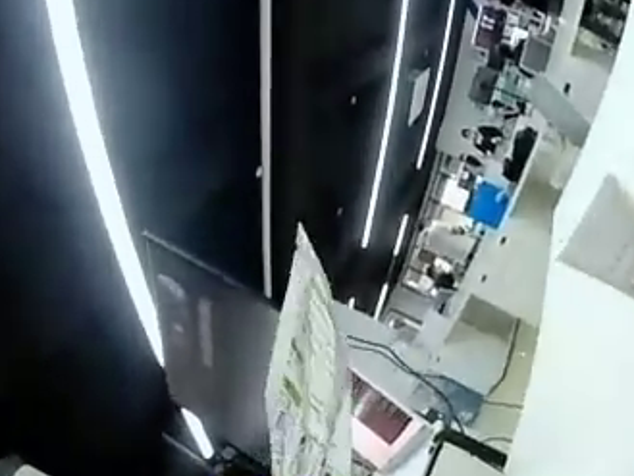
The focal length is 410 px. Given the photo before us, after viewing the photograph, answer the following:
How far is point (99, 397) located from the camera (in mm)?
2617

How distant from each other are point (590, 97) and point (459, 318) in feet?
8.353

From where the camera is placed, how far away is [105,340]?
2557 mm

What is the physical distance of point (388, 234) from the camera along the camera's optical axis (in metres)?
6.010

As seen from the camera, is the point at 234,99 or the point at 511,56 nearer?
the point at 234,99

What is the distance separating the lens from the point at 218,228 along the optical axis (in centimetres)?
326.6

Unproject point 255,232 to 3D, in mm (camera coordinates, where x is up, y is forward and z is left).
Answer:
(58, 3719, 563)

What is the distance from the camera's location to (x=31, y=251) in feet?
6.273

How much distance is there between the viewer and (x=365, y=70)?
4.325 meters

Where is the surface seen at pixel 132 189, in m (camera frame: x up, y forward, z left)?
(0.341, 2.410, 1.166)

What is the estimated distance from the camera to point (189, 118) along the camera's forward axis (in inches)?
101.77

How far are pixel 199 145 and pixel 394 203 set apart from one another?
3.696 m

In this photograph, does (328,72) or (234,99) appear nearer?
(234,99)

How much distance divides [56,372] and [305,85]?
314.1 centimetres

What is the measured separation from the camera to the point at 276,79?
325.4cm

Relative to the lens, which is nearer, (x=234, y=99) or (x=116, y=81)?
(x=116, y=81)

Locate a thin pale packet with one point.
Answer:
(307, 363)

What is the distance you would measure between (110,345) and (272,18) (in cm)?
280.7
